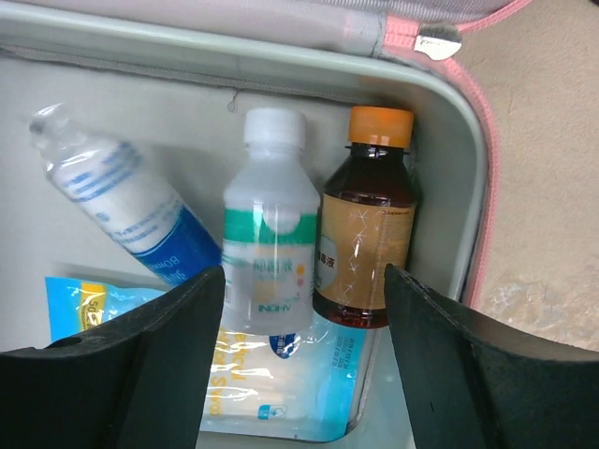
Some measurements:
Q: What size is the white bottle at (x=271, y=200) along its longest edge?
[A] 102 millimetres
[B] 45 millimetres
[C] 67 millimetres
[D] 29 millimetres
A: [A] 102 millimetres
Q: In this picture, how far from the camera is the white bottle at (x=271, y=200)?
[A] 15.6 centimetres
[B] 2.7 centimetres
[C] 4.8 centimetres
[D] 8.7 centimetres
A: [A] 15.6 centimetres
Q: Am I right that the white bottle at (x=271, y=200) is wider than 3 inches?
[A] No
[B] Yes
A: [A] No
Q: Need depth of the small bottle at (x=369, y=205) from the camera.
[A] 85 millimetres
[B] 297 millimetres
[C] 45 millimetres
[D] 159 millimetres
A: [D] 159 millimetres
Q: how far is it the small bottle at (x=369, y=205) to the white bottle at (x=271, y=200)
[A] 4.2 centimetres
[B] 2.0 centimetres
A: [A] 4.2 centimetres
